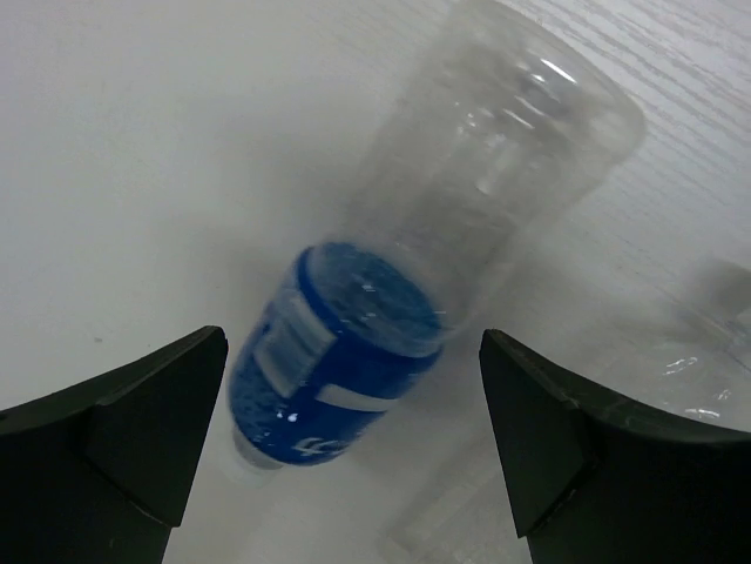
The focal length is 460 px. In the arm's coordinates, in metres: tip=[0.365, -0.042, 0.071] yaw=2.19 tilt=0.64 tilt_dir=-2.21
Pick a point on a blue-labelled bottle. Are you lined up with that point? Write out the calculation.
Blue-labelled bottle: at (507, 126)
Spot straight below the gripper: (350, 338)
Error right in the image ≈ 0.047 m
Error up in the image ≈ 0.067 m
Image right, in the arm's axes = (cos(yaw), sin(yaw)) = (cos(2.19), sin(2.19)) = (-0.580, 0.814)
Image up, in the arm's axes = (-sin(yaw), cos(yaw)) = (-0.814, -0.580)
Move = error right × image right + error up × image up = 0.047 × (-0.580, 0.814) + 0.067 × (-0.814, -0.580) = (-0.082, -0.001) m
New position = tip + move = (0.365, -0.042) + (-0.082, -0.001) = (0.283, -0.043) m
Length of the move = √((-0.082)² + (-0.001)²) = 0.082 m
Lined up (within 0.02 m)? 0.082 ≥ 0.02, so no
